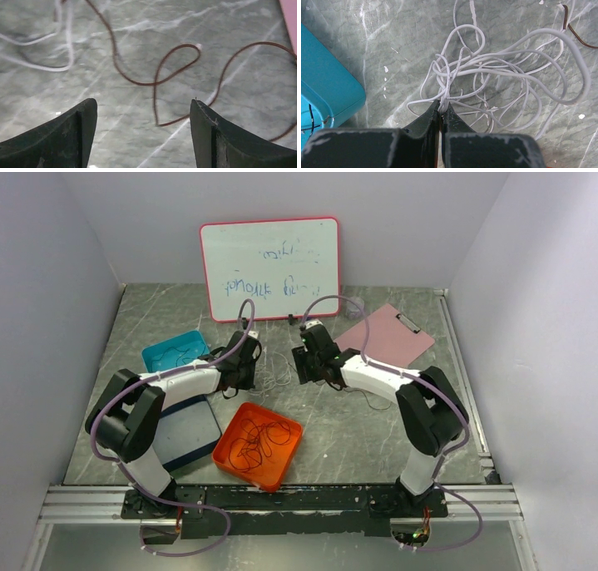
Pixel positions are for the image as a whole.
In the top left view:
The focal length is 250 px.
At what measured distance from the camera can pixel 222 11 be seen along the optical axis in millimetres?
179

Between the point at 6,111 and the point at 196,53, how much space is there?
158 millimetres

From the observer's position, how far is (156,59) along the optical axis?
0.189m

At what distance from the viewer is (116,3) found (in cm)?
18.1

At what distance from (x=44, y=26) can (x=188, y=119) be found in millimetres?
131

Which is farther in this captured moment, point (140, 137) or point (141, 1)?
point (140, 137)

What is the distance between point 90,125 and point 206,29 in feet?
0.357

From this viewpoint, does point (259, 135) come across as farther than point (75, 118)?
Yes

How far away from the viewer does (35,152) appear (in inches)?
2.93

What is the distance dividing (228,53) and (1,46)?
0.173m

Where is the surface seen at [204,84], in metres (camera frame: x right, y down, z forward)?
(0.043, 0.000, 0.191)

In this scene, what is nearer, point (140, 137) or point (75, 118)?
point (75, 118)

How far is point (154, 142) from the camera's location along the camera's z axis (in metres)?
0.203

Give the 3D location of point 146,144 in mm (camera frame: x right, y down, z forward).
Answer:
(-1, 49, 204)

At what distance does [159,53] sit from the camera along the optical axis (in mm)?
187

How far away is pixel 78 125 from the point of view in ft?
0.376

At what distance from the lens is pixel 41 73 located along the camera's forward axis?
7.63 inches
